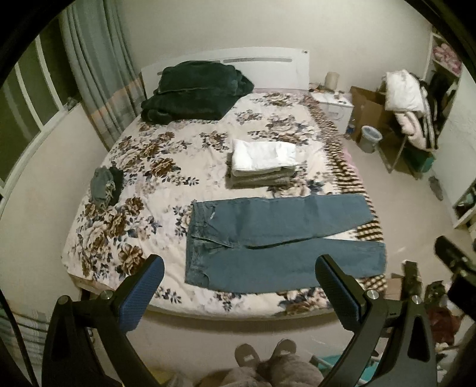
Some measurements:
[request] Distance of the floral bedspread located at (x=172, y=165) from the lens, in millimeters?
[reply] Around 992 mm.
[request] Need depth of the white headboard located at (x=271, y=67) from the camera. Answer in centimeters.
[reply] It's about 140.5 cm away.
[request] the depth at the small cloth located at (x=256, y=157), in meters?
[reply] It's about 0.816 m away.
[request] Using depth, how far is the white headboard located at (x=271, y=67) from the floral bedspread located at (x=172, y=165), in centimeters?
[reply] Just about 135.7 cm.
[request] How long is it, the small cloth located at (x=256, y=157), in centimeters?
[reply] It's about 29.3 cm long.
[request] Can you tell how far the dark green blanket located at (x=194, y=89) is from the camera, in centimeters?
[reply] 119.9 cm from the camera.
